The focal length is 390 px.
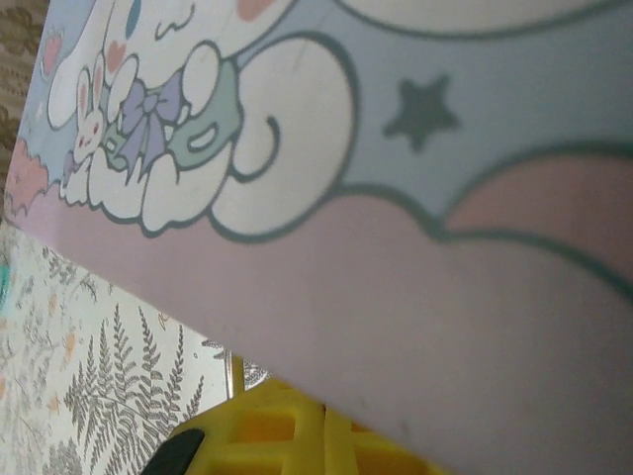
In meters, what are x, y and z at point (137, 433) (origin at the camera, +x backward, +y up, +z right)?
(-0.185, -0.095, -0.088)

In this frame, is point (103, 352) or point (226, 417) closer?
point (226, 417)

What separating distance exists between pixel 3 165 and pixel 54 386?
1.405 feet

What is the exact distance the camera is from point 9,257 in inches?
16.53

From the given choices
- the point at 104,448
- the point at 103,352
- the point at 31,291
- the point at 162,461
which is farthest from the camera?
the point at 31,291

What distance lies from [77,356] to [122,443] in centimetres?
8.4

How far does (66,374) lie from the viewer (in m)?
0.256

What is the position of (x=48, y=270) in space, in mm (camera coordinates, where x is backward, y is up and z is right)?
(-321, -28, -227)

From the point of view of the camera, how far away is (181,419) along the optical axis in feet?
0.539

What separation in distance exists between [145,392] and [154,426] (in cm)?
1.7

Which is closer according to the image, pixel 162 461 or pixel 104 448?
pixel 162 461

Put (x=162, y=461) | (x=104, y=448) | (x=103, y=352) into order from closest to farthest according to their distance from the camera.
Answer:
(x=162, y=461), (x=104, y=448), (x=103, y=352)

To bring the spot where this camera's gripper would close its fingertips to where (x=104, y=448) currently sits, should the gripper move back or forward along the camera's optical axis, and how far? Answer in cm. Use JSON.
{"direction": "forward", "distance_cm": 11.1}

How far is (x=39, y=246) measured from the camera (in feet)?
1.150

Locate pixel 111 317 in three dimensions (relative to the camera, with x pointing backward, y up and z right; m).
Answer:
(-0.226, -0.047, -0.123)

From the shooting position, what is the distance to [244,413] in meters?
0.070

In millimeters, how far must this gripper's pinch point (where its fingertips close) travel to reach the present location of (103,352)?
187

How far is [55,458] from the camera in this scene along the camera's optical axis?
244mm

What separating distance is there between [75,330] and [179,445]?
24.8cm

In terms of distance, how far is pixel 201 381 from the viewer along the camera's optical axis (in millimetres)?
160

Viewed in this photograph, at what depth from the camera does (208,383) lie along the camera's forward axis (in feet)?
0.513

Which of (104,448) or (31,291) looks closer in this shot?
(104,448)

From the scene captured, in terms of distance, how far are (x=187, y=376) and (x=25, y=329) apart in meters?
0.265

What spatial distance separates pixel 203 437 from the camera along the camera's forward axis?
2.42 inches

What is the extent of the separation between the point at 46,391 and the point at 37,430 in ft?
0.093

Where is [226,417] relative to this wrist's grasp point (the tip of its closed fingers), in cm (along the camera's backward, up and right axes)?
(2.6, 0.4, -1.8)
